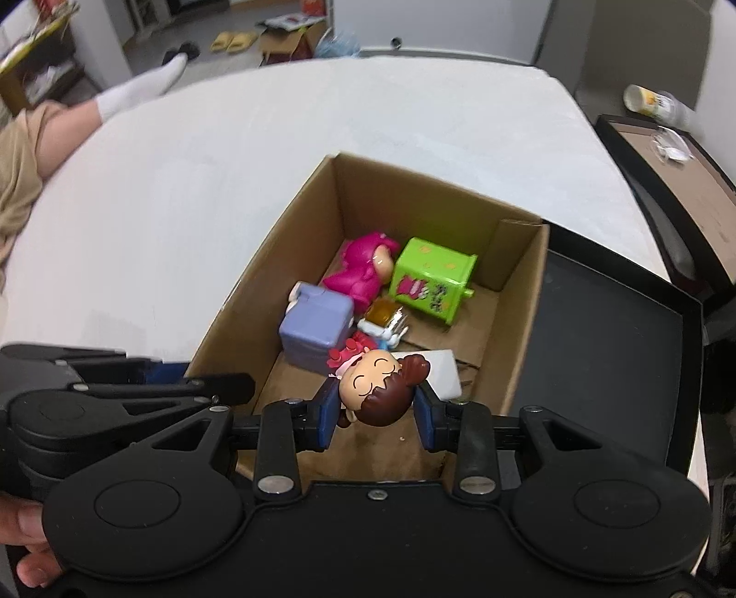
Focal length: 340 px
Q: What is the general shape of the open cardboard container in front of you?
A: Rectangular
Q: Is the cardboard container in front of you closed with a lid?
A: No
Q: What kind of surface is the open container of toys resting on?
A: A white tabletop
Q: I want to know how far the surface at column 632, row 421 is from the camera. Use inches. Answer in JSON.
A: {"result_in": 9.6}
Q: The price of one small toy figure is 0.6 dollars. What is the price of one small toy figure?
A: 0.6 dollars
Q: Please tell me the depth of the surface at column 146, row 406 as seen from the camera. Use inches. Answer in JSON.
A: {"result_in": 4.1}
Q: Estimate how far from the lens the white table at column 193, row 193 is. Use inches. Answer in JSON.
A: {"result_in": 13.5}
